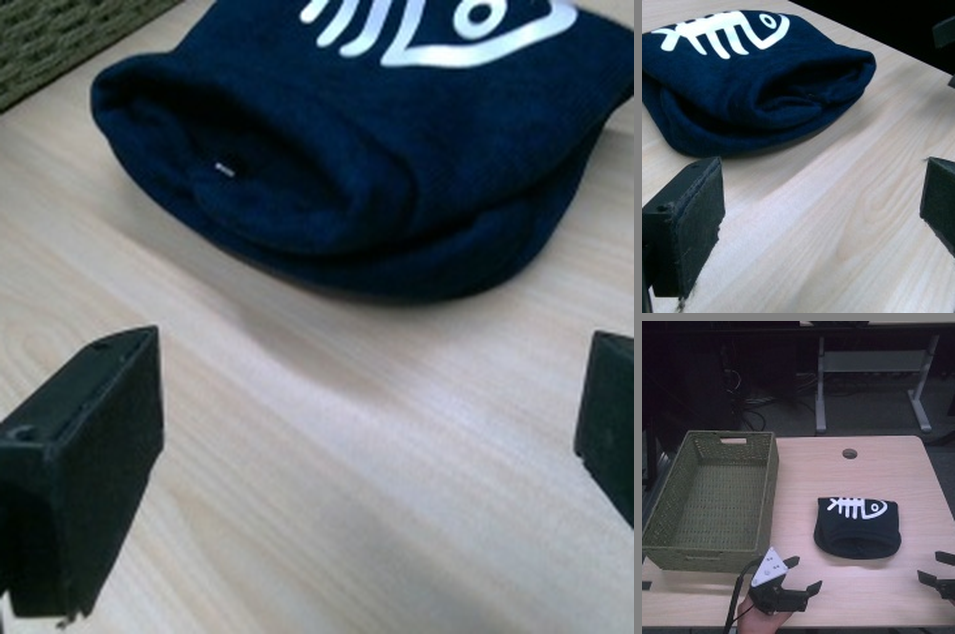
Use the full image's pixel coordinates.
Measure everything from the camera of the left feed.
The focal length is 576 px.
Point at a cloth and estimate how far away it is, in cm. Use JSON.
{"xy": [376, 125], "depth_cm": 18.7}
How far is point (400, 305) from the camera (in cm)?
20.5
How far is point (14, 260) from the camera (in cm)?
26.6
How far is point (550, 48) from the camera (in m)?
0.202
